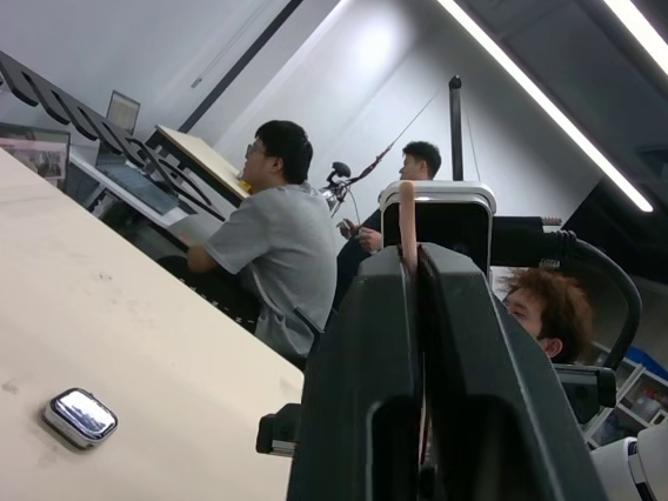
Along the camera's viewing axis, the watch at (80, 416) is 10.5 inches out.
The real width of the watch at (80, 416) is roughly 1.5 inches.
